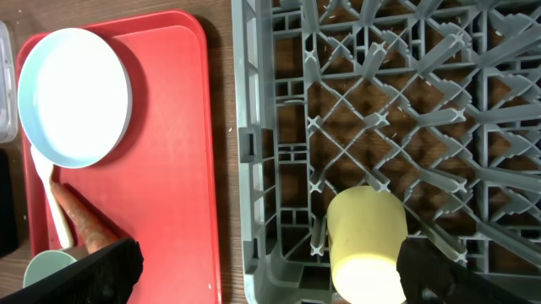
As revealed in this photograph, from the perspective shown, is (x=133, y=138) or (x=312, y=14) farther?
(x=133, y=138)

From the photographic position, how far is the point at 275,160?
303mm

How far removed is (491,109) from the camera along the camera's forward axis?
0.254 meters

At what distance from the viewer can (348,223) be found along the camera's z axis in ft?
0.751

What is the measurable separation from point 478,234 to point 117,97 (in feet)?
1.450

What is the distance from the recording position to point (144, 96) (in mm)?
358

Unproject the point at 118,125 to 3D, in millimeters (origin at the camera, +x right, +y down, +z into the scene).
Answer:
(-200, -35, 365)

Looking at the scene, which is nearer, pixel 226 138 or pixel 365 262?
pixel 365 262

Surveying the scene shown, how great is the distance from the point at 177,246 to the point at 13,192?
293mm

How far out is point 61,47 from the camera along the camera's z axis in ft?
1.239

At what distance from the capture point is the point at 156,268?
0.368m

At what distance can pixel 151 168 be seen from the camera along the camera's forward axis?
361 millimetres

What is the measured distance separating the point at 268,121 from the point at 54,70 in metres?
0.334

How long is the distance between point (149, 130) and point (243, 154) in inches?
7.52

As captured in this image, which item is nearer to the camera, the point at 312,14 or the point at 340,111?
the point at 312,14

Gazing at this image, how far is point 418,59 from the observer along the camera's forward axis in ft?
0.879

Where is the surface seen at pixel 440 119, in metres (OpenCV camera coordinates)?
(0.139, -0.026, 0.219)

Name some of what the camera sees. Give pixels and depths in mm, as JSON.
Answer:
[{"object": "cup", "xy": [363, 241], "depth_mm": 206}]
